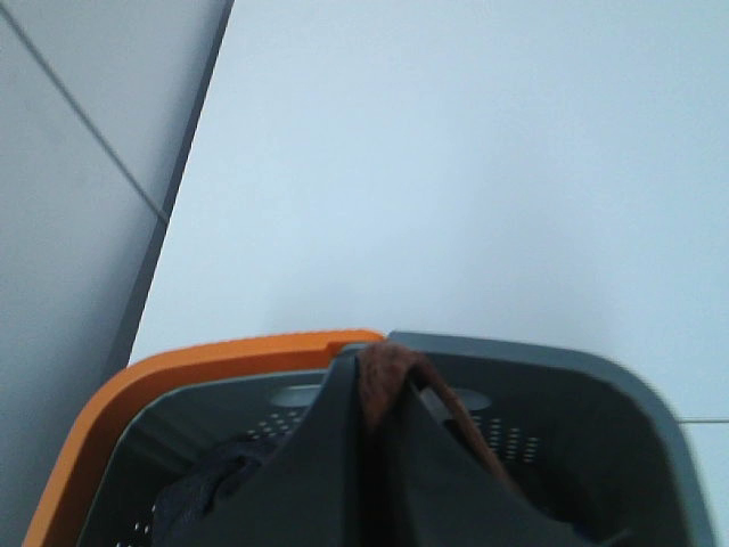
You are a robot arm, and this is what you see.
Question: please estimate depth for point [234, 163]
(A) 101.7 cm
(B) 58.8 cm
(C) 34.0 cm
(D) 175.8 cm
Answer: (B) 58.8 cm

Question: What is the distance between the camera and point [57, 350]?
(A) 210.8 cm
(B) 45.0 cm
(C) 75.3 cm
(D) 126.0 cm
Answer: (B) 45.0 cm

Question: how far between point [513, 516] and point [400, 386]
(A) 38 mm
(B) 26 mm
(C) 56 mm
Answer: (A) 38 mm

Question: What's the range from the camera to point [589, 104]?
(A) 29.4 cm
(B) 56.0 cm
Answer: (B) 56.0 cm

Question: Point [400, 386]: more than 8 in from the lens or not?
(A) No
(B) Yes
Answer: (A) No

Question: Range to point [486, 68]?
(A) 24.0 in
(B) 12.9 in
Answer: (A) 24.0 in

